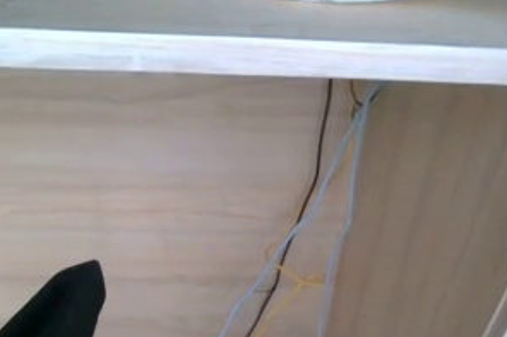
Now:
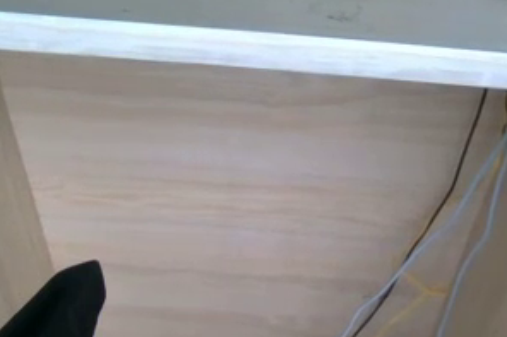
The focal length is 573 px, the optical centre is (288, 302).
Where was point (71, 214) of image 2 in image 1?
out of view
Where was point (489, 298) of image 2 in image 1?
[360, 286]
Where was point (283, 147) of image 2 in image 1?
[138, 144]
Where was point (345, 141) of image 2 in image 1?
[200, 134]
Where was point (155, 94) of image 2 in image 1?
out of view
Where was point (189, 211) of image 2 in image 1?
[54, 215]
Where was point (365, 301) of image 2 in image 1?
[255, 296]
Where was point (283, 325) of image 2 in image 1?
[177, 326]
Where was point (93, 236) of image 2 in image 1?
out of view
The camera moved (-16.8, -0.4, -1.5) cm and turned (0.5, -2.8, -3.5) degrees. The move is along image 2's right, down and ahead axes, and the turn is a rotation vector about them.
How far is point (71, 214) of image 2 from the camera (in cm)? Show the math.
Same point in image 1: out of view, so can't triangulate
Depth by eye: about 101.1 cm
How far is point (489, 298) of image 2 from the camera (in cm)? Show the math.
Same point in image 1: (360, 286)
Lens distortion: small
Corrected for the turn = (360, 286) rotated by (-0.5, 2.8, 3.5) degrees = (389, 296)
Shift in x = 389 - 489 = -100 px
Pixels from centre = 389 - 288 = 101 px
Depth = (focal length * move right - pixels from centre * move ahead) / shift = (573 * (-16.8) - 101 * (-1.5)) / (-100) = (-9626.4 - (-151.5)) / (-100) = -9474.9 / (-100) = 94.7 cm
